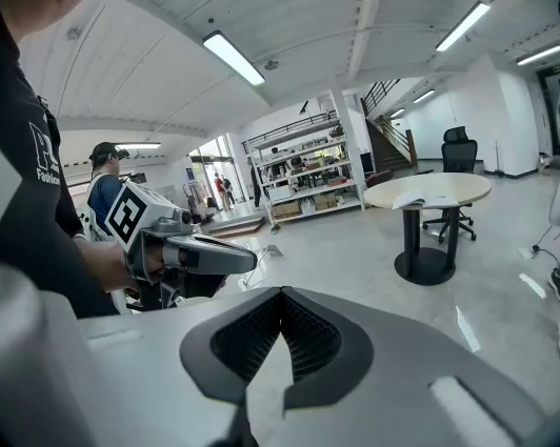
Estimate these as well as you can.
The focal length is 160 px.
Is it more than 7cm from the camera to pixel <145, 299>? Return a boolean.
true

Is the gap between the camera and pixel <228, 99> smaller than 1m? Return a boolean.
false

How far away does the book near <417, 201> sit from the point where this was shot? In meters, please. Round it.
0.65

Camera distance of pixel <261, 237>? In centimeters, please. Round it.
321

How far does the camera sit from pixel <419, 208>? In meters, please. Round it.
0.67

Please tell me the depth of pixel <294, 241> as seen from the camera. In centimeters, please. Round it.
259

